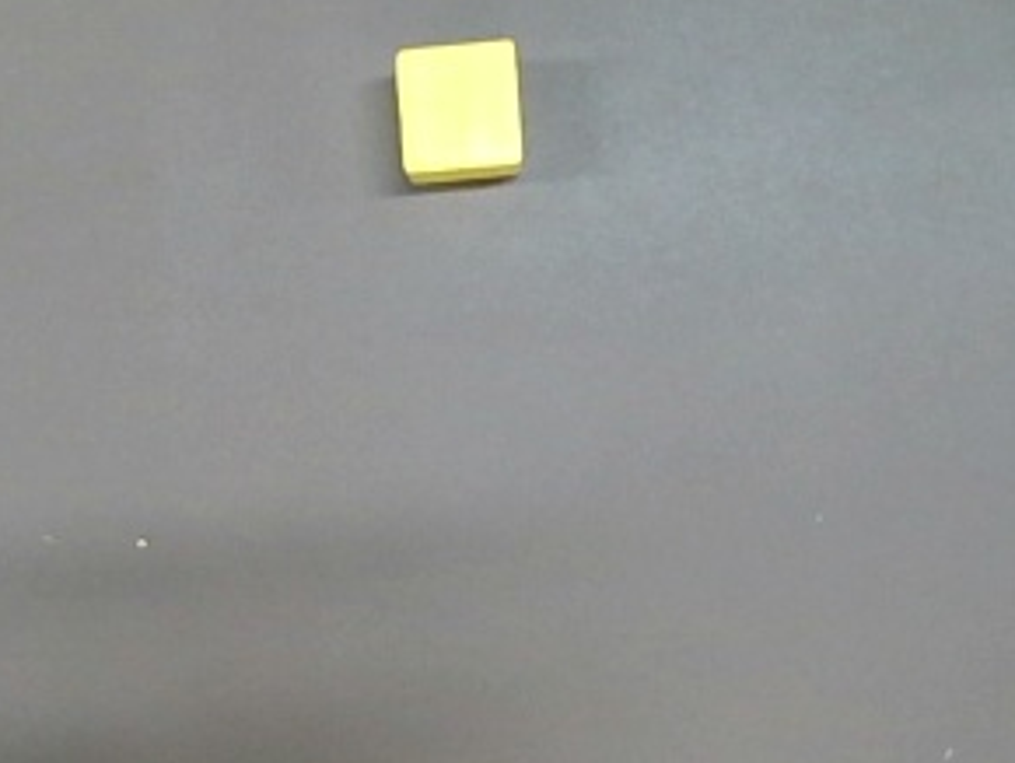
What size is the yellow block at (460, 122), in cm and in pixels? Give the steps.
Physical size ≈ 5.5 cm
Opposite edges: (455, 42), (465, 178)
Size in the image = sqrt((465 - 455)^2 + (178 - 42)^2) = 136 px
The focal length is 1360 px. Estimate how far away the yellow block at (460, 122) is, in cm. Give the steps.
Depth = focal length * physical size / size in the image = 1360 * 5.5 / 136 = 55.0 cm
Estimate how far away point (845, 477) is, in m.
0.613
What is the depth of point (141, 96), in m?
0.605
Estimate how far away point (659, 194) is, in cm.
59.8
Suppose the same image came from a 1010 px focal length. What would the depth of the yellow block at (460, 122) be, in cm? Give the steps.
Depth = focal length * physical size / size in the image = 1010 * 5.5 / 136 = 40.8 cm
